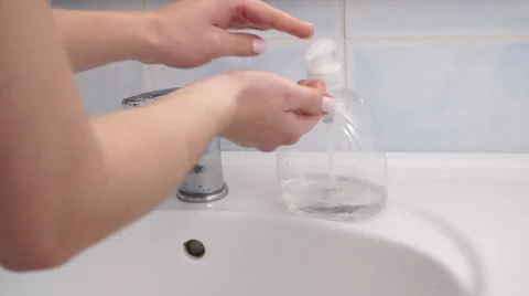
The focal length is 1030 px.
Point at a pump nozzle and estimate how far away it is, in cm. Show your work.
Pixel: (324, 63)
Opposite edges: (317, 40), (332, 87)
Apparent span = √((332 − 317)² + (87 − 40)²) = 49 px
Physical span ≈ 4.4 cm
Depth = focal length × physical span / apparent span = 1030 × 4.4 / 49 = 92.5 cm
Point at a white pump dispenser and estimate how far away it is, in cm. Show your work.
Pixel: (334, 151)
Opposite edges: (332, 41), (336, 218)
Apparent span = √((336 − 332)² + (218 − 41)²) = 177 px
Physical span ≈ 17.5 cm
Depth = focal length × physical span / apparent span = 1030 × 17.5 / 177 = 101.8 cm
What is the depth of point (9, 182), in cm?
60.4
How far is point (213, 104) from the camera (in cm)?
76.0
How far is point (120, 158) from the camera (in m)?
0.665
